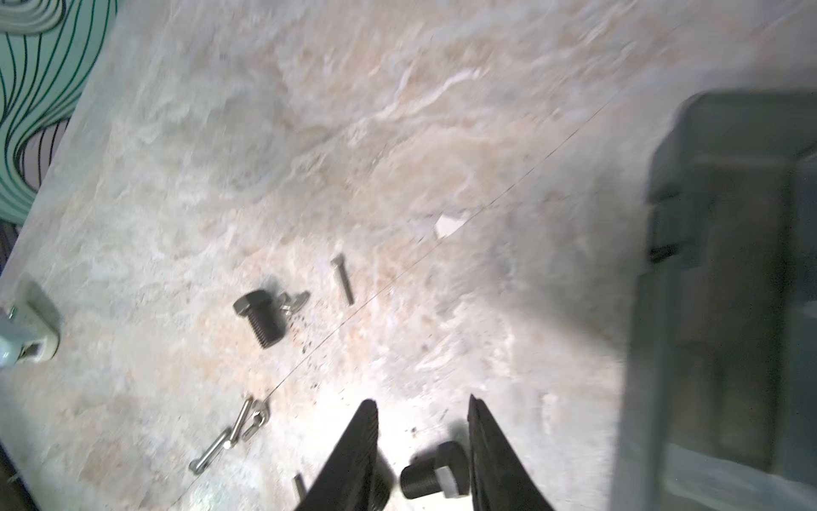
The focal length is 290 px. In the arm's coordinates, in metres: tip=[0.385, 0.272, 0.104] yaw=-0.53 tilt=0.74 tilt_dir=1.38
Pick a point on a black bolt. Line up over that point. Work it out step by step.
Black bolt: at (435, 470)
Going straight down, the gripper lands at: (457, 372)
Offset right in the image ~ -0.012 m
Offset up in the image ~ -0.050 m
Image right, in the arm's axes = (cos(yaw), sin(yaw)) = (cos(-0.53), sin(-0.53)) = (0.863, -0.506)
Image up, in the arm's axes = (-sin(yaw), cos(yaw)) = (0.506, 0.863)
Move = offset right * image right + offset up * image up = -0.012 * (0.863, -0.506) + (-0.050) * (0.506, 0.863) = (-0.036, -0.037) m
Goal = tip + move = (0.385, 0.272) + (-0.036, -0.037) = (0.349, 0.235) m
Length of the move = sqrt((-0.036)**2 + (-0.037)**2) = 0.052 m
Lined up before moving (within 0.02 m)? 0.052 >= 0.02, so no
